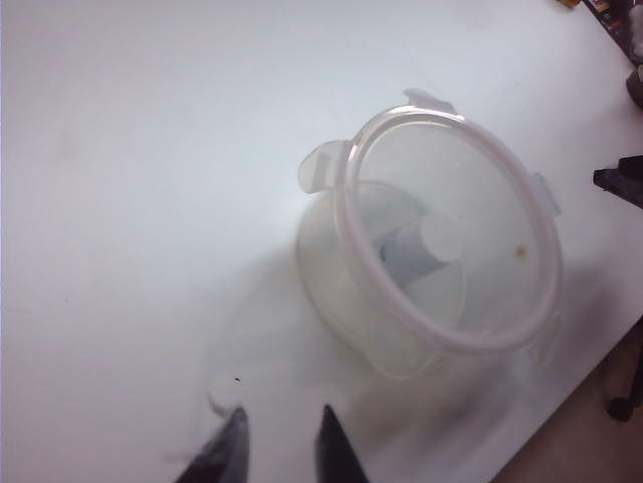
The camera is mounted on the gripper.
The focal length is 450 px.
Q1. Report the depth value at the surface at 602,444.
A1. around 137.1 cm

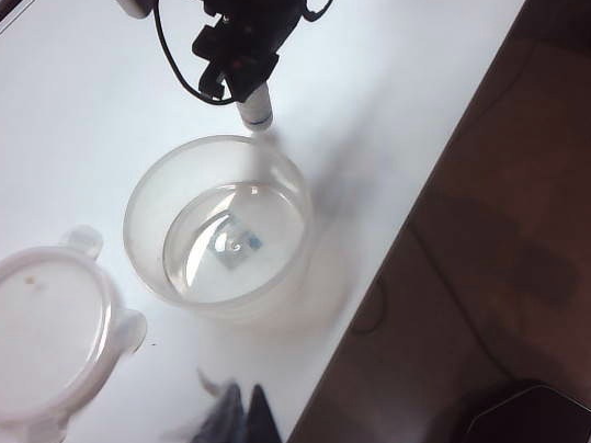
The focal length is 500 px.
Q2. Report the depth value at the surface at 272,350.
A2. around 43.2 cm

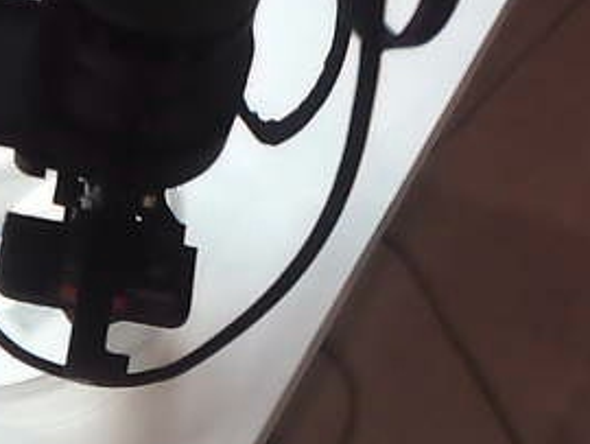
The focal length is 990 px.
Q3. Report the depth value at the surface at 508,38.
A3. around 143.2 cm

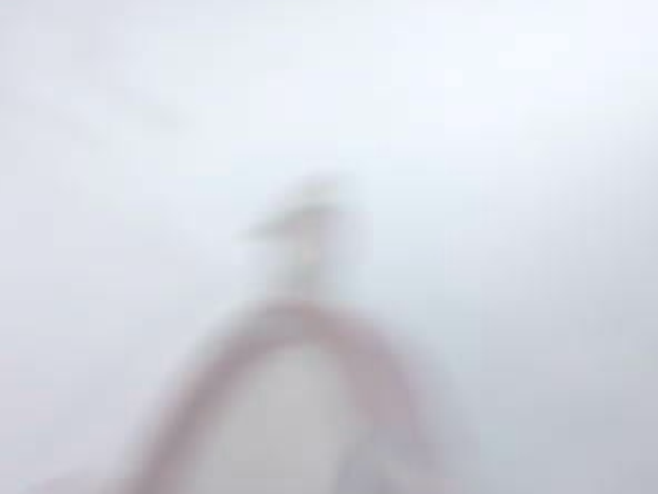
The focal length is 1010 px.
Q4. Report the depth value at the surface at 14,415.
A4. around 27.3 cm

